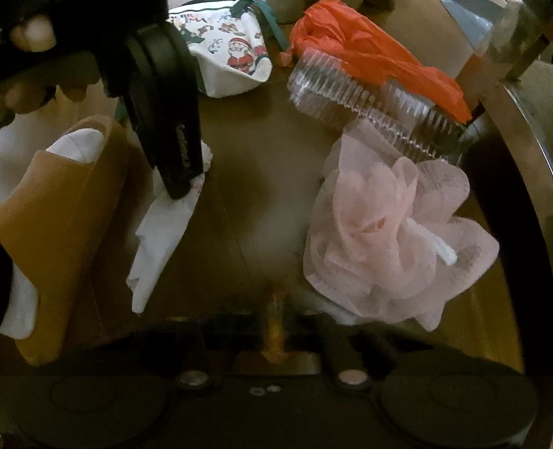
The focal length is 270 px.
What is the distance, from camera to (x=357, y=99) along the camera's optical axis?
192mm

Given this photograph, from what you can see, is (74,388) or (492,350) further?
(492,350)

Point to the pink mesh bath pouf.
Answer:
(388, 237)

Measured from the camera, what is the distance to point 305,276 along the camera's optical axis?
0.20 m

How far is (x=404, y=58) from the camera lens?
19.1 centimetres

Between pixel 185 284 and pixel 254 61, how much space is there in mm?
205

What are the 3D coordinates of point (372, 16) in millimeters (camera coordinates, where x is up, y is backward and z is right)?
(285, -265, 129)

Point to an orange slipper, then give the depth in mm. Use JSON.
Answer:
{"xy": [60, 216], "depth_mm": 151}

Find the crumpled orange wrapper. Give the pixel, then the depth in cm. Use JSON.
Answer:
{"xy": [376, 49], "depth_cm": 19.2}

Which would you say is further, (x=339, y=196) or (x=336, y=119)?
(x=336, y=119)

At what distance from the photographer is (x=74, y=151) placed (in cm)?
16.3

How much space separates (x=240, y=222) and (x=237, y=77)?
0.13 metres

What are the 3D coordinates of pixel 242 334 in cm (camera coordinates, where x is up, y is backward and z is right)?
(-3.7, -8.5, -1.2)

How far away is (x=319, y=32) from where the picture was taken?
0.21m

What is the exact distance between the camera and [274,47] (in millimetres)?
247

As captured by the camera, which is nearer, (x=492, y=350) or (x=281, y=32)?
(x=492, y=350)

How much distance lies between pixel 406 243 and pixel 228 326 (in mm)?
99

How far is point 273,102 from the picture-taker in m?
0.23

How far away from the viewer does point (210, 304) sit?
0.20 metres

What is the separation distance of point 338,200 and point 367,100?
104 mm
